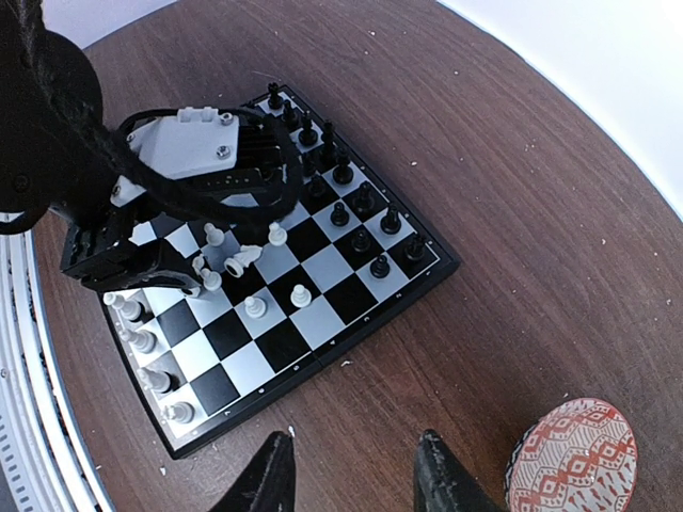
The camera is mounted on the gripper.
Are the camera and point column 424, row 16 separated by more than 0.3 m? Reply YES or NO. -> YES
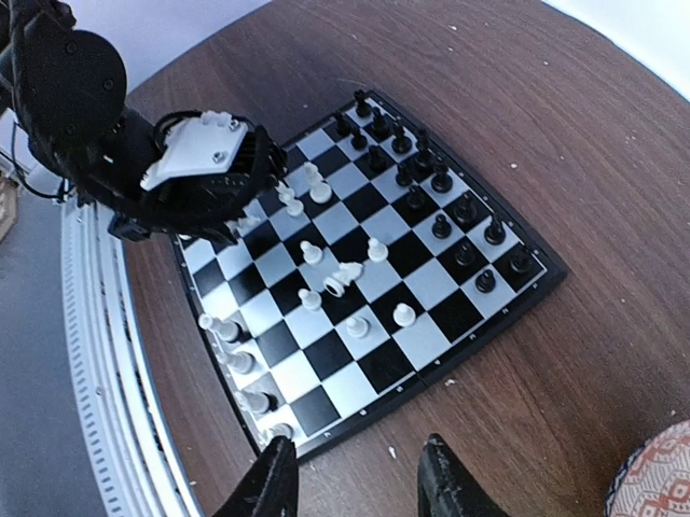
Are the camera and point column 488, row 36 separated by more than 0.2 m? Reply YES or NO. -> YES
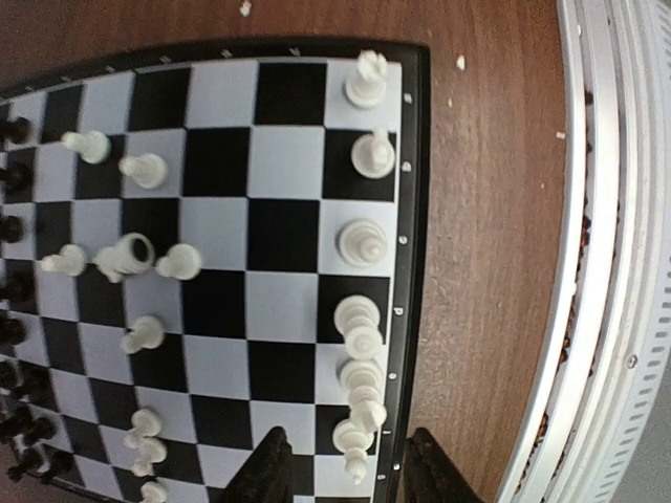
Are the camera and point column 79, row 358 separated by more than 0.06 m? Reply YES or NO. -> YES
